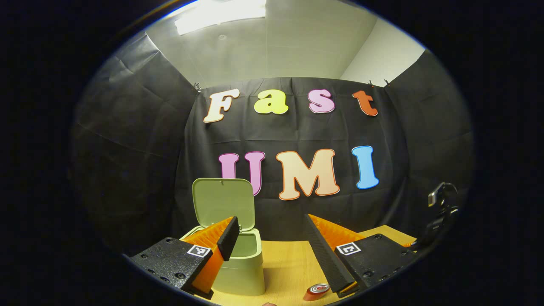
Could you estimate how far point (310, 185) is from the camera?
0.703 m
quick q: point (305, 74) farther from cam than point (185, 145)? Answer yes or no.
yes
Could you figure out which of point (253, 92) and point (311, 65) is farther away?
point (311, 65)
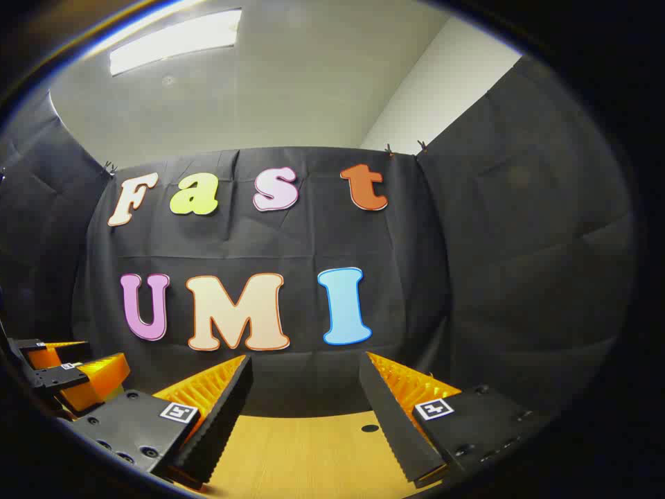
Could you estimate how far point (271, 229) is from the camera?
0.803 m
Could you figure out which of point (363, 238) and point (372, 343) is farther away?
point (363, 238)
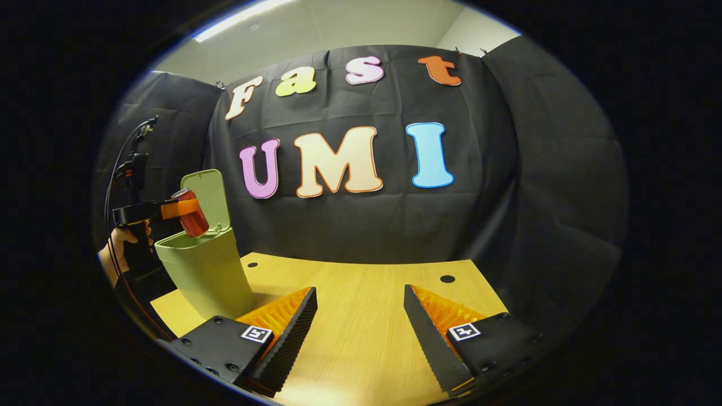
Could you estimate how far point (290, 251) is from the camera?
0.788 m
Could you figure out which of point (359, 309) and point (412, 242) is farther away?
point (412, 242)
